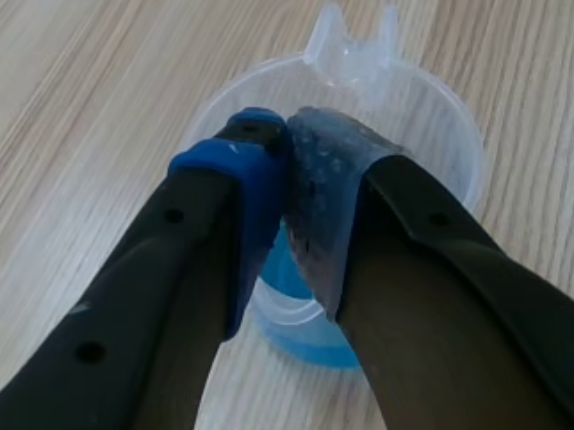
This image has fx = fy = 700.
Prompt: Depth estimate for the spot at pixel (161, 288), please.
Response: 7.9 centimetres

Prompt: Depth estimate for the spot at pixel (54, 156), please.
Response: 34.0 centimetres

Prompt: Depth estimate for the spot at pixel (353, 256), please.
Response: 11.1 centimetres

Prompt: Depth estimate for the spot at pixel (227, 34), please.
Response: 37.4 centimetres

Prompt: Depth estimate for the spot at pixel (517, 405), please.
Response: 7.4 centimetres

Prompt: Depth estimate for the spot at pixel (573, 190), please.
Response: 29.9 centimetres

